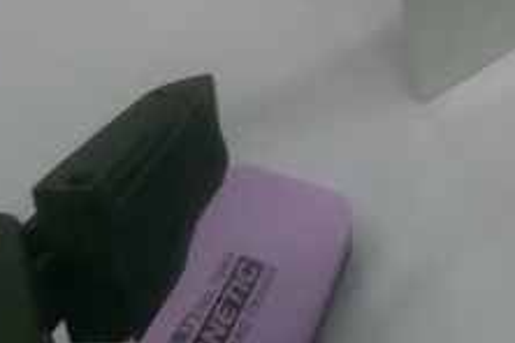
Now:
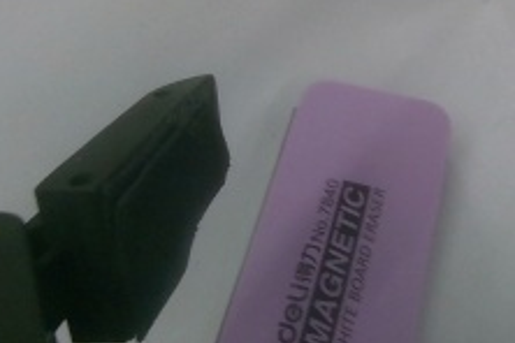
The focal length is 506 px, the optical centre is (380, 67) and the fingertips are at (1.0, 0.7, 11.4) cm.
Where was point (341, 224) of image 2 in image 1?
[228, 297]
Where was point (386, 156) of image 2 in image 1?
[285, 238]
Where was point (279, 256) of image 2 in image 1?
[162, 320]
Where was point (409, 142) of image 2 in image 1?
[311, 227]
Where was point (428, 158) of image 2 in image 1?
[325, 244]
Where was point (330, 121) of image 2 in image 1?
[242, 199]
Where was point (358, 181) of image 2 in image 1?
[254, 258]
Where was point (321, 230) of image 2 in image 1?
[206, 300]
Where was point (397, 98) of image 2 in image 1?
[309, 186]
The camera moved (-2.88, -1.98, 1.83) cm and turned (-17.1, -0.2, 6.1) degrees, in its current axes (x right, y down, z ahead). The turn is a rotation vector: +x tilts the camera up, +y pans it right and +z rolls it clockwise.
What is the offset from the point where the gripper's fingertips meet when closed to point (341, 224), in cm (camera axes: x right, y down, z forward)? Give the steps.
Same point in image 1: (228, 297)
Lens distortion: small
With the camera's turn undone = (228, 297) rotated by (17.1, 0.2, -6.1) degrees = (258, 145)
Parallax in x = 258 - 341 = -83 px
Pixels from centre = 258 - 380 = -122 px
Depth = (focal length * move right - pixels from centre * move ahead) / parallax = (506 * (-2.88) - (-122) * 1.83) / (-83) = (-1457.28 - (-223.26)) / (-83) = -1234.02 / (-83) = 14.9 cm
Right of the camera = (x - centre x) * depth / focal length = (341 - 380) * 14.9 / 506 = -1.1 cm
Down from the camera = (y - centre y) * depth / focal length = (224 - 67) * 14.9 / 506 = 4.6 cm
From the fingertips = (right, down, depth) - fingertips = (-1.1, 4.6, 14.9) - (1.0, 0.7, 11.4) = (-2.1, 3.9, 3.5) cm
Between the fingers? no
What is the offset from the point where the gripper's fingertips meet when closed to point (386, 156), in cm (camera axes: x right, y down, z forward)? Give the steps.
Same point in image 1: (285, 238)
Lens distortion: small
With the camera's turn undone = (285, 238) rotated by (17.1, 0.2, -6.1) degrees = (302, 89)
Parallax in x = 302 - 386 = -84 px
Pixels from centre = 302 - 380 = -78 px
Depth = (focal length * move right - pixels from centre * move ahead) / parallax = (506 * (-2.88) - (-78) * 1.83) / (-84) = (-1457.28 - (-142.74)) / (-84) = -1314.54 / (-84) = 15.6 cm
Right of the camera = (x - centre x) * depth / focal length = (386 - 380) * 15.6 / 506 = 0.2 cm
Down from the camera = (y - centre y) * depth / focal length = (156 - 67) * 15.6 / 506 = 2.7 cm
From the fingertips = (right, down, depth) - fingertips = (0.2, 2.7, 15.6) - (1.0, 0.7, 11.4) = (-0.8, 2.0, 4.2) cm
Between the fingers? no
